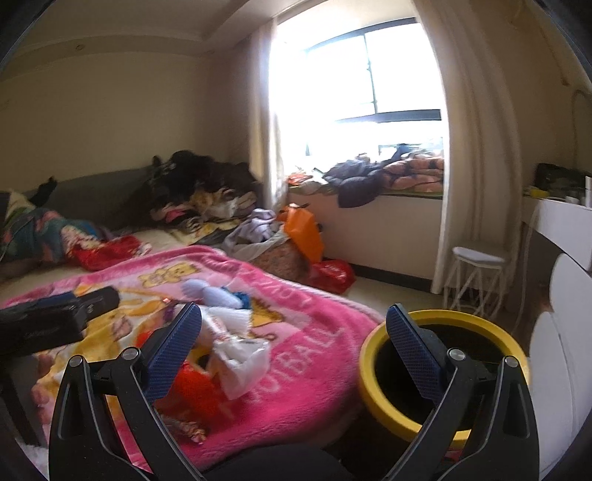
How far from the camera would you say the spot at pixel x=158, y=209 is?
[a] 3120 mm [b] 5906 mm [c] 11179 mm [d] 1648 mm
[d]
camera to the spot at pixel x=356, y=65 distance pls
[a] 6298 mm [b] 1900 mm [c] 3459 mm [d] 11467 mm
[b]
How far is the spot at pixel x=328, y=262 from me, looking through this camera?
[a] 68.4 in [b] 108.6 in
[a]
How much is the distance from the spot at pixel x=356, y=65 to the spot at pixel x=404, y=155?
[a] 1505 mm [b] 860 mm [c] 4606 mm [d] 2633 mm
[a]
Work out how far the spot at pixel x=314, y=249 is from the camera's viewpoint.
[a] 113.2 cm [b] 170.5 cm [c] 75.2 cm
[b]
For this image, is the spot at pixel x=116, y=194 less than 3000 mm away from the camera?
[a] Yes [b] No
[a]
